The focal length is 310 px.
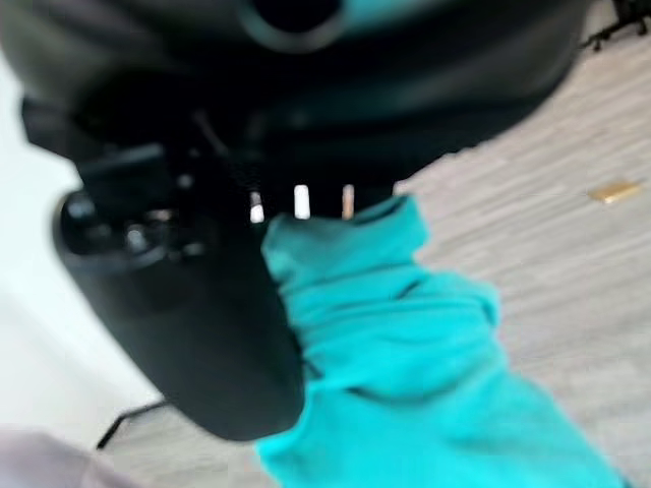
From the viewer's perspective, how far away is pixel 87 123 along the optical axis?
50 mm

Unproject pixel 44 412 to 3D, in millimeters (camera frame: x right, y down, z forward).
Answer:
(-1146, 645, 1240)

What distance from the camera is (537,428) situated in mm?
84

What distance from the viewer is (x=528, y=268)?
941mm

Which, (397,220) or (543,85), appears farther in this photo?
(397,220)

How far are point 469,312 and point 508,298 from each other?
0.96 m

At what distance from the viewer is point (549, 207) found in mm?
1108

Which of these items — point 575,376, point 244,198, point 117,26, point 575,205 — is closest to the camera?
point 117,26

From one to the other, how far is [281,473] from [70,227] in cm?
8.7

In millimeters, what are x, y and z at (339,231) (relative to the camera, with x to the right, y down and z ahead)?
(4, -7, 89)

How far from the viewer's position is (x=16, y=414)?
1.15m

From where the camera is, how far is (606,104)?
1.46 meters

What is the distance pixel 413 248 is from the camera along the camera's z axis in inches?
3.33

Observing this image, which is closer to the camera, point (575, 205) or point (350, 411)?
point (350, 411)

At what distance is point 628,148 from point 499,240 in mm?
552

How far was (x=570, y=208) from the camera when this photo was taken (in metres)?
1.03

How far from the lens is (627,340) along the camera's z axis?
0.62 metres

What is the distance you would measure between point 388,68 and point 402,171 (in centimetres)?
2.5

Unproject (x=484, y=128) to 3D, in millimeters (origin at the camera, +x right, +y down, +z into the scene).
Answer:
(31, -25, 60)

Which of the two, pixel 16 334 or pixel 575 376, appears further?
pixel 16 334

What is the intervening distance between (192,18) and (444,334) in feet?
0.27

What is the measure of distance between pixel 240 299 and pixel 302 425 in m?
0.05

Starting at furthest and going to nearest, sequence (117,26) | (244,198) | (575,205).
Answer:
(575,205) > (244,198) > (117,26)
